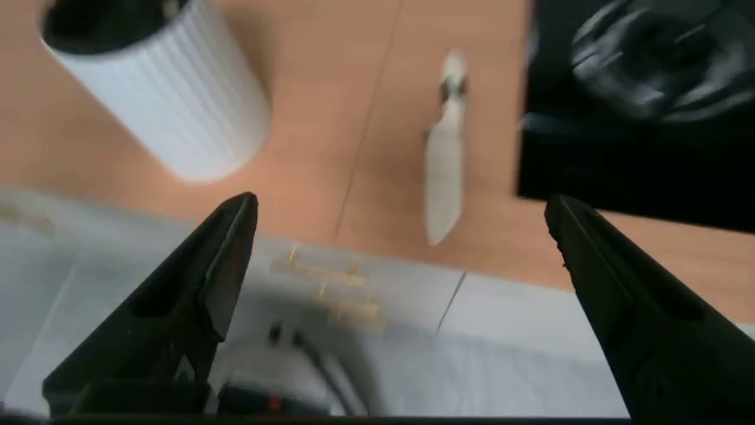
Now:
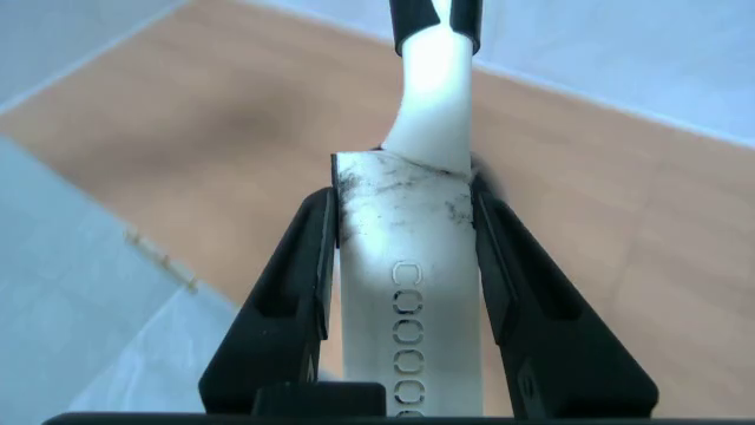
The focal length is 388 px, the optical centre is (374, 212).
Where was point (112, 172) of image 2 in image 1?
out of view
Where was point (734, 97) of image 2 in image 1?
out of view
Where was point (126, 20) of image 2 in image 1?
out of view
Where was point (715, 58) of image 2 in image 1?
out of view
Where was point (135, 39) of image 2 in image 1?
out of view
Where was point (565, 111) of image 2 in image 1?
out of view
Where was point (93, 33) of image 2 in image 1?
out of view
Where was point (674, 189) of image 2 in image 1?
out of view
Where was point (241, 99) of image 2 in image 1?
out of view
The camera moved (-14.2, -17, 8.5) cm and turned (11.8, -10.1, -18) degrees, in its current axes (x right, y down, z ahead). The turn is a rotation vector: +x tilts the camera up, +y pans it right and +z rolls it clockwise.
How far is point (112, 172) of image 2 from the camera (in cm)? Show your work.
Same point in image 1: out of view, so can't triangulate
Estimated depth ≈ 68.6 cm
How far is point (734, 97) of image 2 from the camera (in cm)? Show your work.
Same point in image 1: out of view, so can't triangulate
Estimated depth ≈ 51.5 cm
